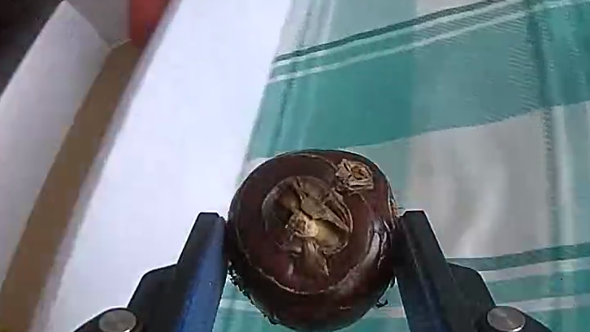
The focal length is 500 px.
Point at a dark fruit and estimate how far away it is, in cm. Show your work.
Location: (311, 242)
Opposite edges: (227, 242), (392, 242)
Size in pixels = 392 - 227 = 165 px
Real size ~ 3.7 cm
Depth = focal length * real size / size in pixels = 500 * 3.7 / 165 = 11.2 cm
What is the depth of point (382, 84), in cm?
31.7
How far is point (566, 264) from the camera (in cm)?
18.5
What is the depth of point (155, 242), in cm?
26.2
